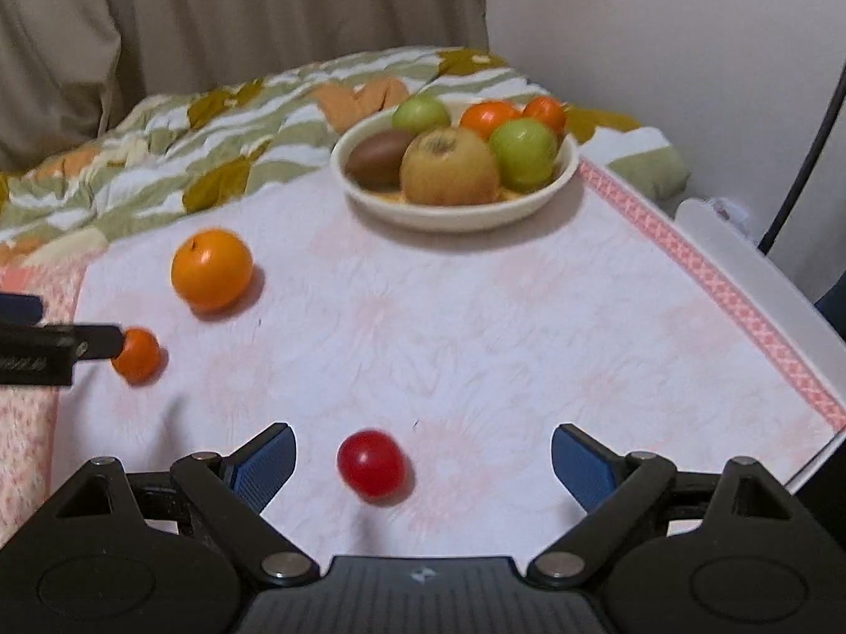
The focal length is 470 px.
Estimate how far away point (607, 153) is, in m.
0.58
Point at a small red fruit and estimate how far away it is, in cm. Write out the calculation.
Pixel: (369, 460)
Edge pixels: (356, 433), (387, 496)
Apparent size = √((387 − 356)² + (496 − 433)²) = 70 px
True size ≈ 3.2 cm
Depth = focal length × true size / apparent size = 470 × 3.2 / 70 = 21.5 cm
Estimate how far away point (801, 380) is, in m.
0.21
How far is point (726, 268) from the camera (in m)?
0.27
